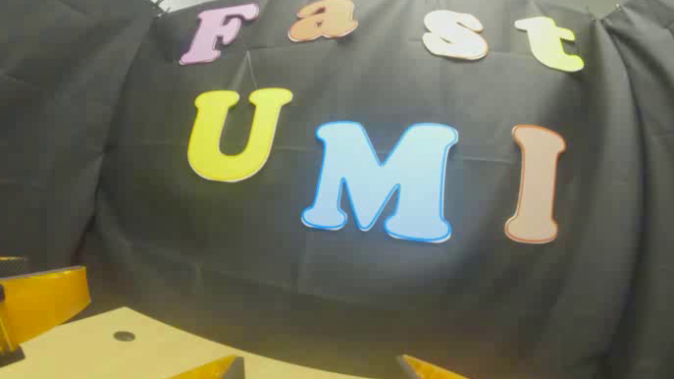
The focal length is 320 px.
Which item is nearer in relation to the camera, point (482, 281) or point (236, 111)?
point (482, 281)

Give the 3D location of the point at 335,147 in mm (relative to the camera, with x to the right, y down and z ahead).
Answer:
(-4, -123, 812)

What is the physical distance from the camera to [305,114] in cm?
86.5

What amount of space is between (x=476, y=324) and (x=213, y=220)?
0.73 meters

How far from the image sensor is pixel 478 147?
2.342ft

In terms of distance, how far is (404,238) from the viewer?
2.295 feet

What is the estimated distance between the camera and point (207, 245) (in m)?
0.80

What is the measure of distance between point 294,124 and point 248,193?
0.828ft

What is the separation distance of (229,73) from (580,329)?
134.4cm

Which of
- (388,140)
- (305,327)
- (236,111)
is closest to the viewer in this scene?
(305,327)

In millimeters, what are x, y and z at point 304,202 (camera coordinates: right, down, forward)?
(-81, 37, 787)

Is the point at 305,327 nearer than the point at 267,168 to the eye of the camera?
Yes

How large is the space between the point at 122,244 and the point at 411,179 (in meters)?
0.93

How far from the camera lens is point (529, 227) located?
0.63 metres

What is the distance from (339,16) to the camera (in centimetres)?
96.9

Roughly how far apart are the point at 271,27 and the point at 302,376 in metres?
1.22

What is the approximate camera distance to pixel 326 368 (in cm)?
65.7

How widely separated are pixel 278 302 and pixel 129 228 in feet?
1.92

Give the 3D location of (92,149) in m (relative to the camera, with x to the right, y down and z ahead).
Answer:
(-0.921, -0.200, 0.933)

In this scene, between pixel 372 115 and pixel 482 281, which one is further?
pixel 372 115

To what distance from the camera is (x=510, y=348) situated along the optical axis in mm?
581

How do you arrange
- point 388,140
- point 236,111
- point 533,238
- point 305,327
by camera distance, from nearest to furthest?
point 533,238 → point 305,327 → point 388,140 → point 236,111

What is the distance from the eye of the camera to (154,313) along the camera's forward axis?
0.77 m
